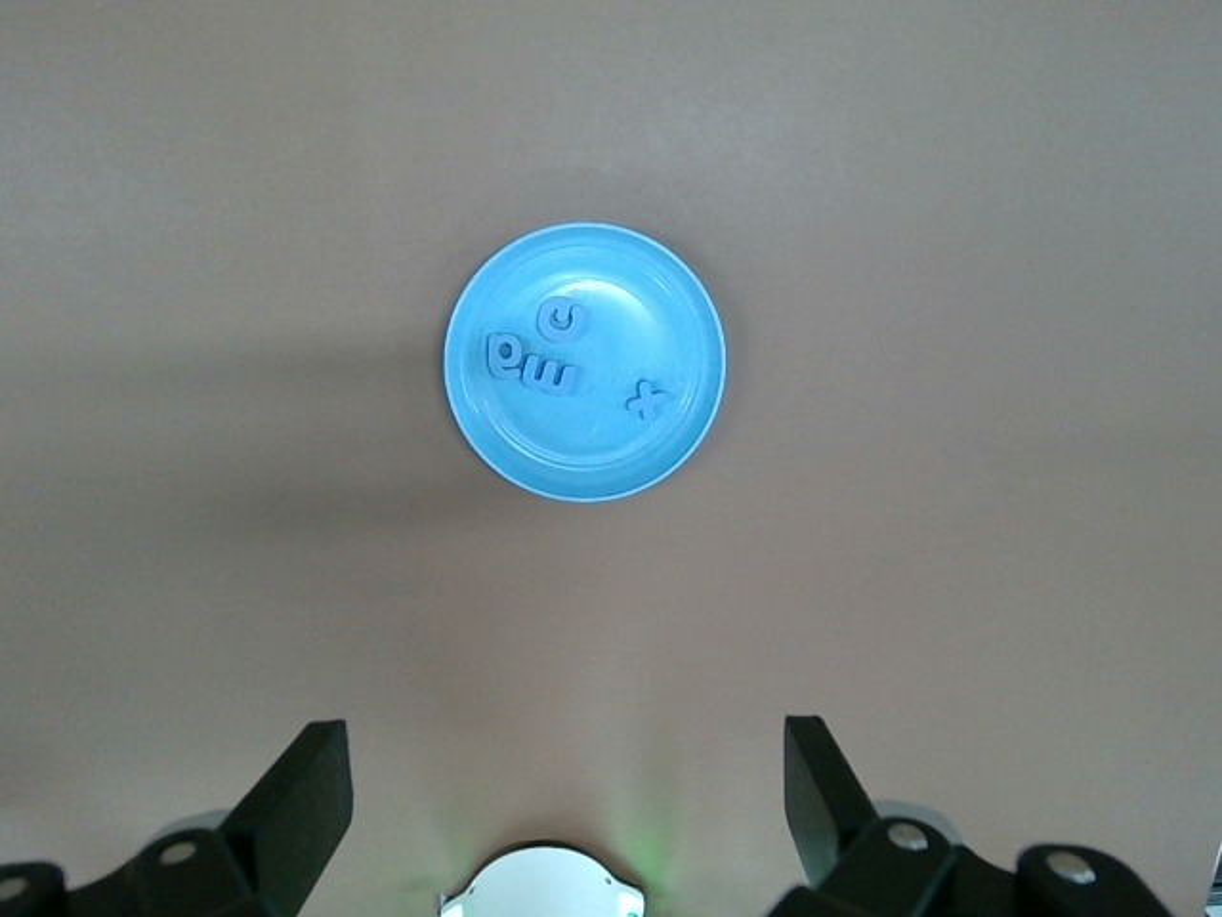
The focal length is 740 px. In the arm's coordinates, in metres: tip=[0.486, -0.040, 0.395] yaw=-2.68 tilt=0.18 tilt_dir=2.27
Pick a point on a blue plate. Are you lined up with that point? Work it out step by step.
Blue plate: at (575, 455)
Where the gripper would land: (571, 389)
Error right in the image ≈ 0.001 m
Error up in the image ≈ -0.050 m
Image right, in the arm's axes = (cos(yaw), sin(yaw)) = (cos(-2.68), sin(-2.68)) = (-0.895, -0.445)
Image up, in the arm's axes = (-sin(yaw), cos(yaw)) = (0.445, -0.895)
Move = error right × image right + error up × image up = 0.001 × (-0.895, -0.445) + (-0.050) × (0.445, -0.895) = (-0.023, 0.044) m
Target = tip + move = (0.486, -0.040) + (-0.023, 0.044) = (0.463, 0.004) m
Distance to move = √((-0.023)² + 0.044²) = 0.050 m
Lined up (within 0.02 m)? 0.050 ≥ 0.02, so no
